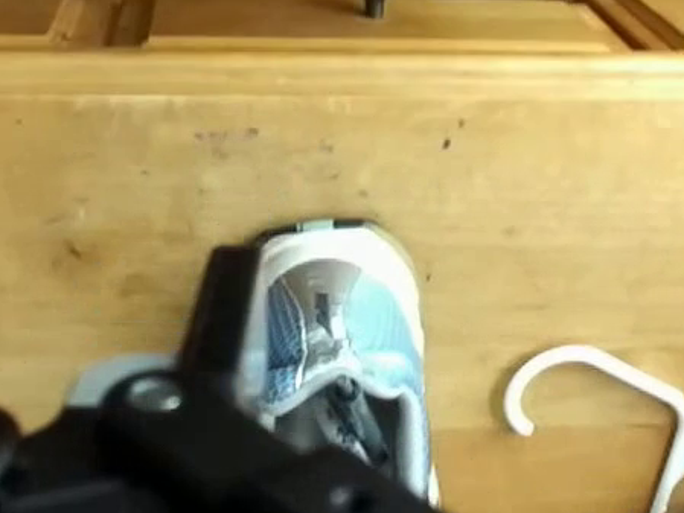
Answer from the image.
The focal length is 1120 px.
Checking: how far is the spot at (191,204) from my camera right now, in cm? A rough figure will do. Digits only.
50

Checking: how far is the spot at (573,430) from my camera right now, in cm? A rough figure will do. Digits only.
58

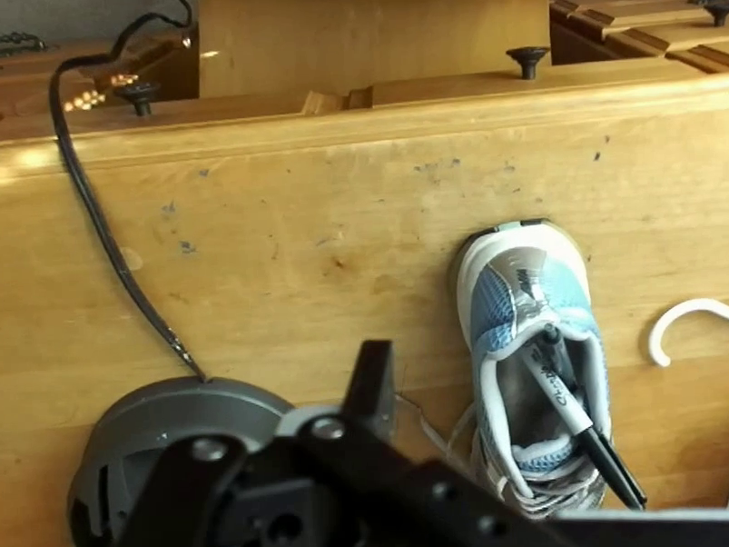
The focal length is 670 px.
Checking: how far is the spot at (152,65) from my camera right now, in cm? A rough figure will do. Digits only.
90

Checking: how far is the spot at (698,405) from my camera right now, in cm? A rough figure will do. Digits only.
48

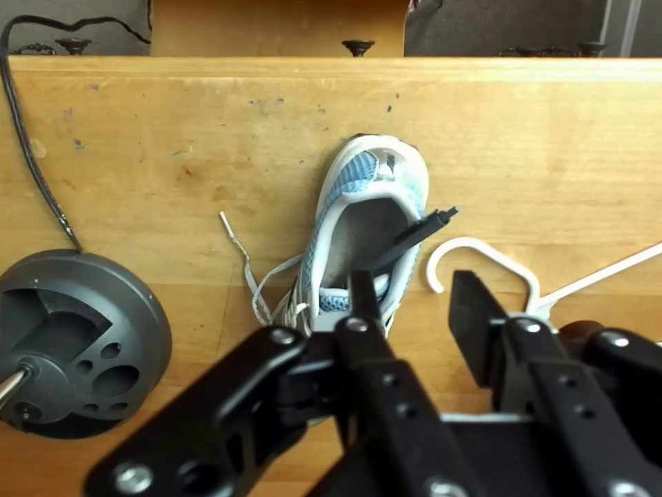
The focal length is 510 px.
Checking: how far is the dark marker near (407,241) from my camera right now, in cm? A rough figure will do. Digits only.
35

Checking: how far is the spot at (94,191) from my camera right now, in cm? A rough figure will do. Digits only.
43

